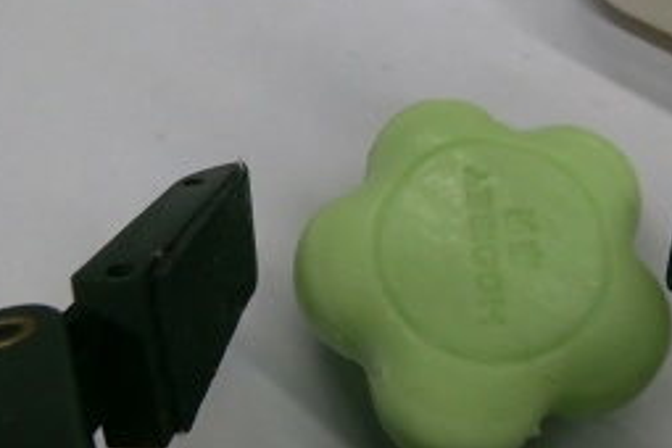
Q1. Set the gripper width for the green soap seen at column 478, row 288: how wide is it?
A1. 0.059 m

